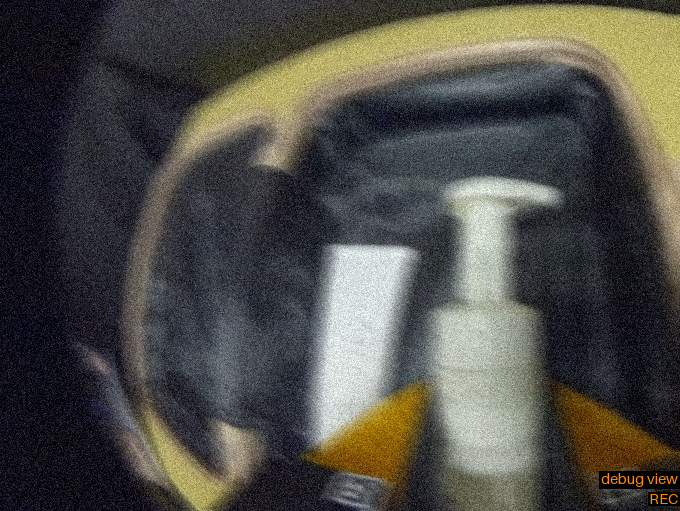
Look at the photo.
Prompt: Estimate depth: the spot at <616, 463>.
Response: approximately 61 millimeters

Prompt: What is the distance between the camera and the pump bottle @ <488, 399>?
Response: approximately 99 millimeters

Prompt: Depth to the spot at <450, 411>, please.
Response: approximately 107 millimeters

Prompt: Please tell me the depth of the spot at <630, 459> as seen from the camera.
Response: approximately 61 millimeters

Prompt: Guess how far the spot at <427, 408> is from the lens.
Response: approximately 117 millimeters

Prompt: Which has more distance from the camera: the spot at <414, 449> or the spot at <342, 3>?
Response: the spot at <342, 3>

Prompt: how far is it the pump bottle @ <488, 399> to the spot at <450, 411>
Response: approximately 14 millimeters

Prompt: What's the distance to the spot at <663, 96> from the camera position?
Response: approximately 229 millimeters

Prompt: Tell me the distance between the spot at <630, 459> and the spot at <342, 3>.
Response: approximately 592 millimeters

